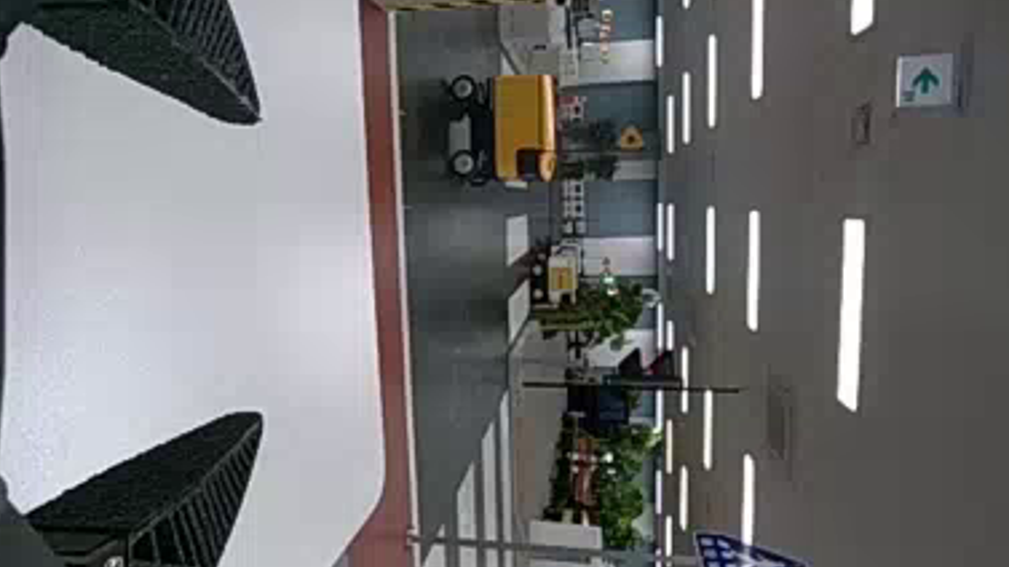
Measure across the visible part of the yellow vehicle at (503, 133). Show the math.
Real size: about 73.4 cm
Endpoints: (503, 76), (503, 180)
Size in pixels = 180 - 76 = 104 px
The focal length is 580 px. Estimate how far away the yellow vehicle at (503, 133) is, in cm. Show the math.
Distance from the camera = focal length * real size / size in pixels = 580 * 73.4 / 104 = 409.3 cm
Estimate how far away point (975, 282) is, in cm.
258.1
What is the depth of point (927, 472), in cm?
300.3
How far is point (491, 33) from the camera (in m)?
5.95
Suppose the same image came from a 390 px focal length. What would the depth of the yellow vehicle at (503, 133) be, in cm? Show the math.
Distance from the camera = focal length * real size / size in pixels = 390 * 73.4 / 104 = 275.3 cm
